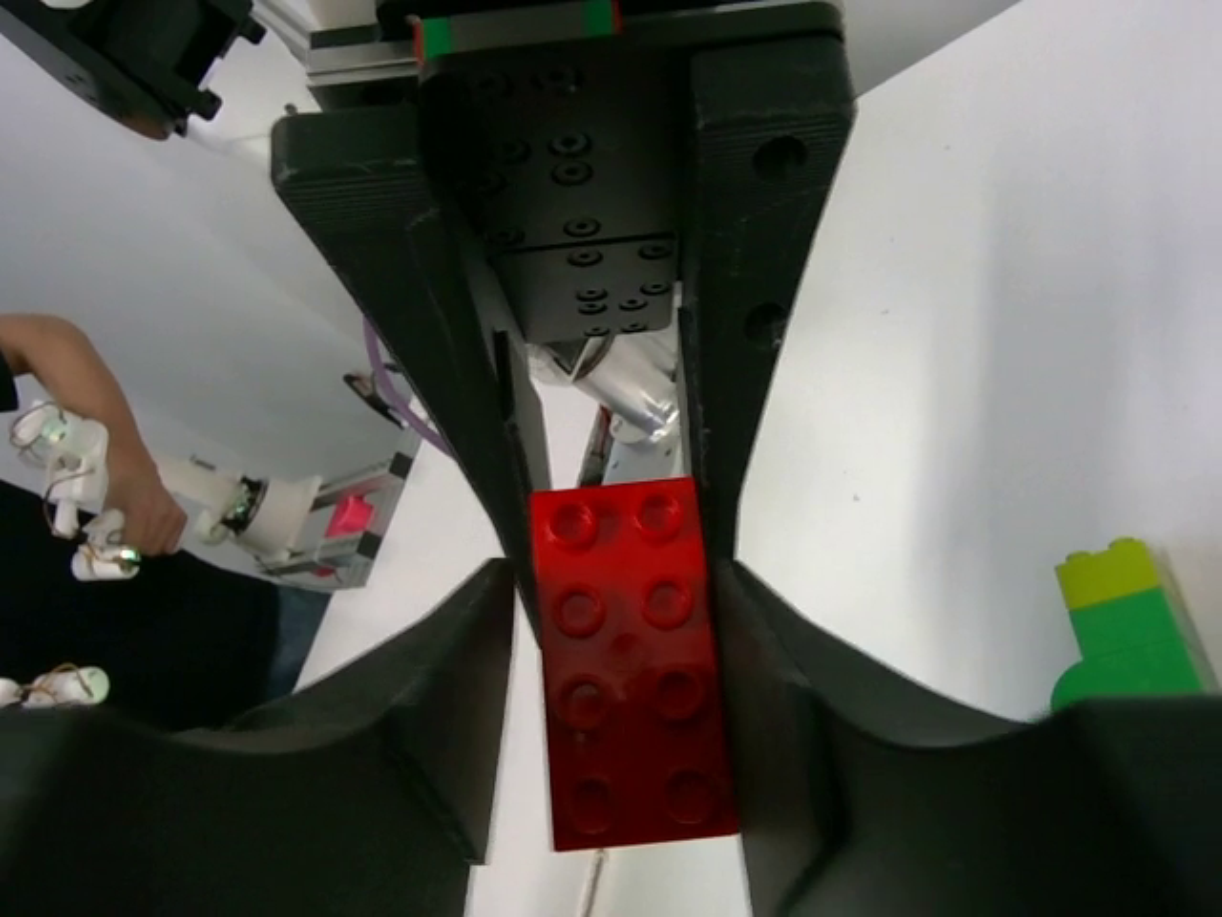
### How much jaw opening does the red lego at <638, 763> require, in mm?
Best guess: 30 mm.

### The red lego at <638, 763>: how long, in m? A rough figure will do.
Maybe 0.06 m.

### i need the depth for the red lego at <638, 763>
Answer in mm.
Depth: 126 mm.

